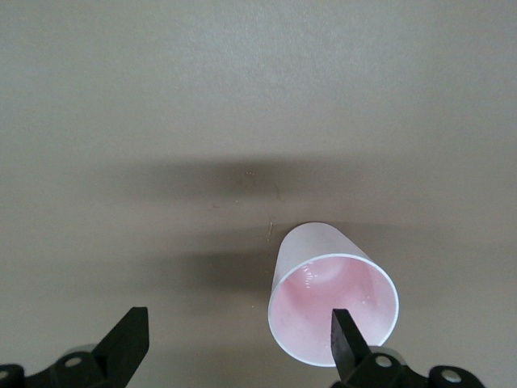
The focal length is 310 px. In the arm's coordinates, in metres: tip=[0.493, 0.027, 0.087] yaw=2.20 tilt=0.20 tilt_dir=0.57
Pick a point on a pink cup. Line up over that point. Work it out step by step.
Pink cup: at (324, 274)
Going straight down, the gripper lands at: (249, 239)
Offset right in the picture ≈ 0.061 m
Offset up in the picture ≈ -0.028 m
Picture right, in the arm's axes = (cos(yaw), sin(yaw)) = (cos(2.20), sin(2.20)) = (-0.589, 0.808)
Picture up, in the arm's axes = (-sin(yaw), cos(yaw)) = (-0.808, -0.589)
Move = offset right · picture right + offset up · picture up = 0.061 · (-0.589, 0.808) + (-0.028) · (-0.808, -0.589) = (-0.013, 0.066) m
Goal = tip + move = (0.493, 0.027) + (-0.013, 0.066) = (0.480, 0.093) m
Distance to move = √((-0.013)² + 0.066²) = 0.067 m
Lined up already (within 0.02 m)? 0.067 ≥ 0.02, so no
